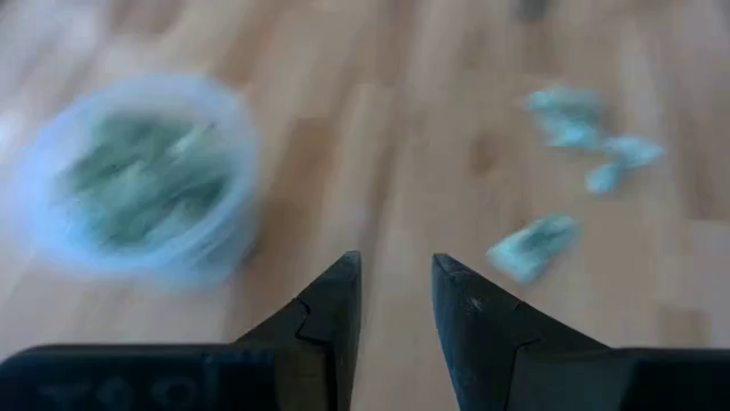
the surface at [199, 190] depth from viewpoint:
17.6 cm.
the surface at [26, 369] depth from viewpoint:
3.4 cm.
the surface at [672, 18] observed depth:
35.9 cm.
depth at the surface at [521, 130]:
29.4 cm.
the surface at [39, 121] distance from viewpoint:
28.3 cm.
